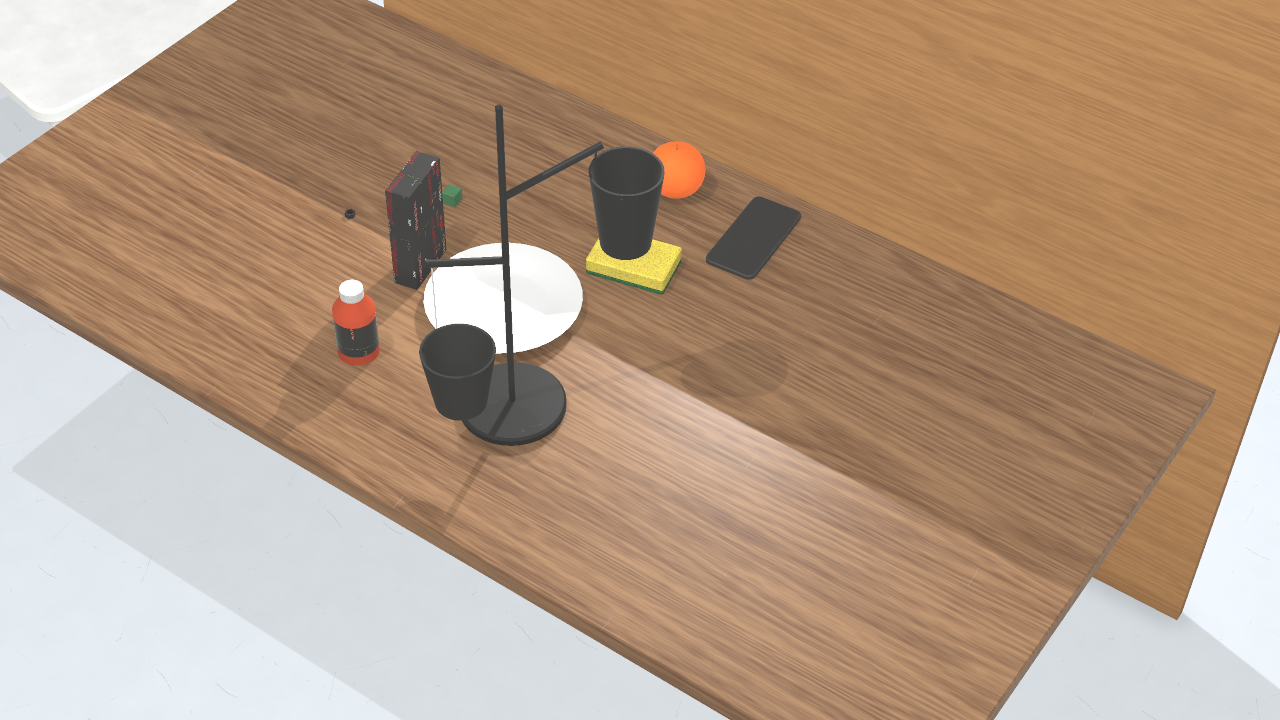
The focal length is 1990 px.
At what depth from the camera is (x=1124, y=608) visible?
3.192 metres

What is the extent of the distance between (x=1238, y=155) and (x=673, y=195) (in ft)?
2.462

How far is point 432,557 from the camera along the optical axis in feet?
10.639

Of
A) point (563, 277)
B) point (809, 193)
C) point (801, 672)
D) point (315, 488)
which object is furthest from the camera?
point (315, 488)

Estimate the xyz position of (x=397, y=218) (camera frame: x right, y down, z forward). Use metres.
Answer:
(-0.312, -0.182, 2.558)

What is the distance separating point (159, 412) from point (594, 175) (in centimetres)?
146.4

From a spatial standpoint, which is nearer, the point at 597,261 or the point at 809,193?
the point at 597,261

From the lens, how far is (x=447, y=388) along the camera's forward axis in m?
2.312

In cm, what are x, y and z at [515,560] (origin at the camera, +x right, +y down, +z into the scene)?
(-14.6, 23.5, 232.6)

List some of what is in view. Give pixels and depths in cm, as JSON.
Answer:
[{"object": "cube", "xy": [452, 195], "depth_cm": 274.2}, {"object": "phone", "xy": [753, 238], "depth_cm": 270.9}]

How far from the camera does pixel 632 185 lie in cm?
229.8

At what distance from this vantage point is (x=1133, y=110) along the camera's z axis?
262.8 centimetres

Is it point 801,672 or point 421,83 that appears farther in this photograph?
point 421,83

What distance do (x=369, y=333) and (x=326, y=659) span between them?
2.578ft

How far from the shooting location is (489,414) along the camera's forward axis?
2.468 m

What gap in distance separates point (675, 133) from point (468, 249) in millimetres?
633

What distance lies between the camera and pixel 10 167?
110.28 inches

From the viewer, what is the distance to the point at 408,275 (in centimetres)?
262.6
